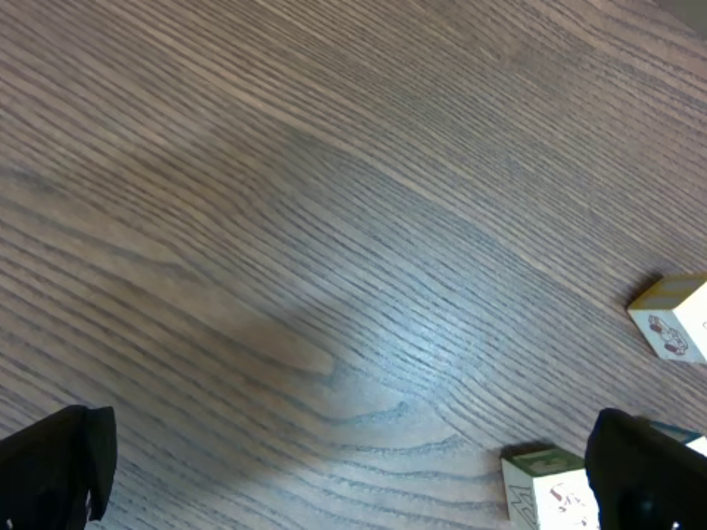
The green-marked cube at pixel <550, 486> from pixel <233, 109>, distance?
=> 8.6 inches.
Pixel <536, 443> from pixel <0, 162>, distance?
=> 11.0 inches.
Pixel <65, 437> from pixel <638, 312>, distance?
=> 9.8 inches.
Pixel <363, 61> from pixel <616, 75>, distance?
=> 5.5 inches.
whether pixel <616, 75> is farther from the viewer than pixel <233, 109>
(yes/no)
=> Yes.
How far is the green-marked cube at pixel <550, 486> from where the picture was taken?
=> 7.9 inches.
